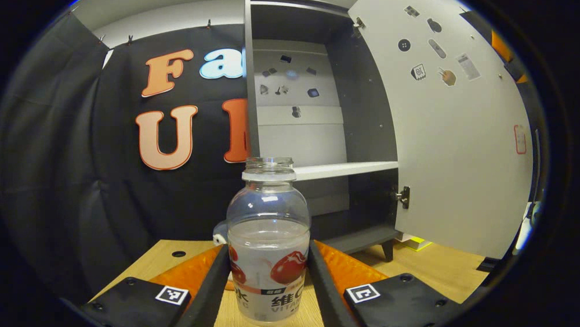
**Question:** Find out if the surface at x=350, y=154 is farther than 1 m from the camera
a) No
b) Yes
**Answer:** a

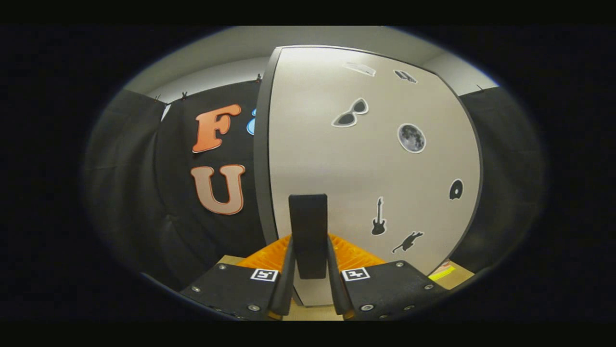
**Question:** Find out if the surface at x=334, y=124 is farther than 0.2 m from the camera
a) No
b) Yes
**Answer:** a

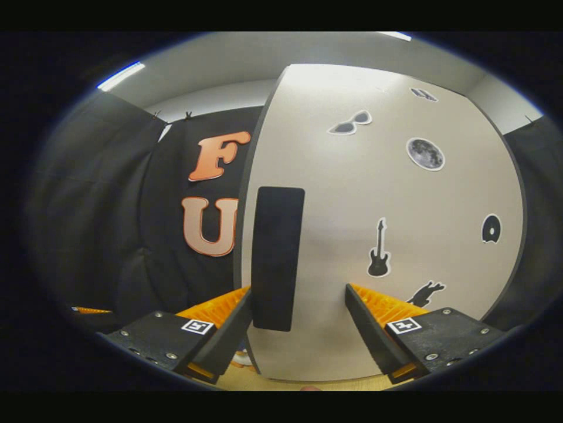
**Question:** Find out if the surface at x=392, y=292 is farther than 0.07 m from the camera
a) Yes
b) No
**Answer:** a

